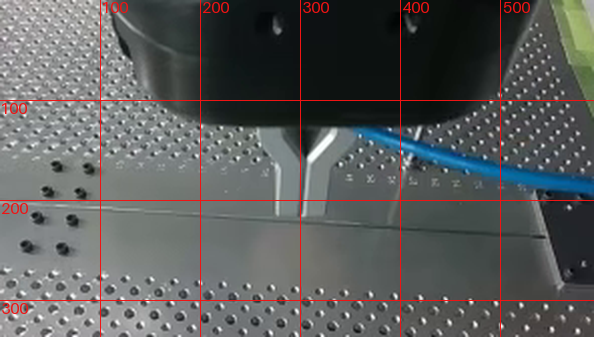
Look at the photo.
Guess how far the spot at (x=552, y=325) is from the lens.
roughly 495mm

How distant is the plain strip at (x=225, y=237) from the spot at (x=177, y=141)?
roughly 126mm

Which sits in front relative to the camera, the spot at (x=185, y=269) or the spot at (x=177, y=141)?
the spot at (x=185, y=269)

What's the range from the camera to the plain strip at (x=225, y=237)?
roughly 526mm

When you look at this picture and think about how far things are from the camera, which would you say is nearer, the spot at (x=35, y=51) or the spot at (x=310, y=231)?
the spot at (x=310, y=231)

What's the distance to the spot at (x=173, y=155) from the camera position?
roughly 585mm

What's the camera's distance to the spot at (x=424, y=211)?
roughly 561mm

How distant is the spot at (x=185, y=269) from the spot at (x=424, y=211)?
roughly 221mm

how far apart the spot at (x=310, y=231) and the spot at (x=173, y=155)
roughly 155mm

